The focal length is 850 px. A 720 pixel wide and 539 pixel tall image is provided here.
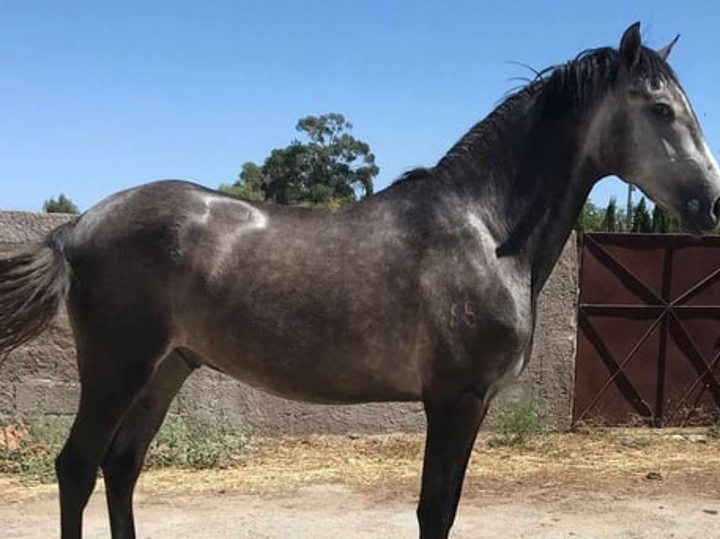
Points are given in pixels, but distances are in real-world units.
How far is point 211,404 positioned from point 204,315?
4.35m

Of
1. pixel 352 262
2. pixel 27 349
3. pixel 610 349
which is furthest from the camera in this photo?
pixel 610 349

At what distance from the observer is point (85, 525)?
5616 mm

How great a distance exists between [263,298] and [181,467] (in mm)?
4255

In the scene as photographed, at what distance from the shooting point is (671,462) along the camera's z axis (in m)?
7.74

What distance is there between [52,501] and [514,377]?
164 inches

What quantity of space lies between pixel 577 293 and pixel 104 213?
5905 millimetres

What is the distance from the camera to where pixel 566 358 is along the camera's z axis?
845 centimetres

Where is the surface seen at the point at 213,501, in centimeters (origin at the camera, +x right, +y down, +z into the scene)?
(-106, 169, 626)

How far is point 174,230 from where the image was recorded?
361 cm

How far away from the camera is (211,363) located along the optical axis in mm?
3687

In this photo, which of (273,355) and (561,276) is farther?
(561,276)

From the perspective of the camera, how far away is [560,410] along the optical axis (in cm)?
856

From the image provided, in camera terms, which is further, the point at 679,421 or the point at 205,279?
the point at 679,421

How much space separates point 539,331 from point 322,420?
7.60ft

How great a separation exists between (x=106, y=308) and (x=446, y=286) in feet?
4.63

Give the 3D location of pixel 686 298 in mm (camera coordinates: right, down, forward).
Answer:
(3573, 319, 9161)

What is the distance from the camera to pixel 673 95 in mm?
3432

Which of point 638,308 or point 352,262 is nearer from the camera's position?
point 352,262

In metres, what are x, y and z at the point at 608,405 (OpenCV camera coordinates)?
(2.68, 1.47, 9.04)

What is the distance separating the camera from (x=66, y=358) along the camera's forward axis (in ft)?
24.5

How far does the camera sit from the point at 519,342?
11.3 feet

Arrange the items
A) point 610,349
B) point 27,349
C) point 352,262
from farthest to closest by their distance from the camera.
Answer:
point 610,349 → point 27,349 → point 352,262
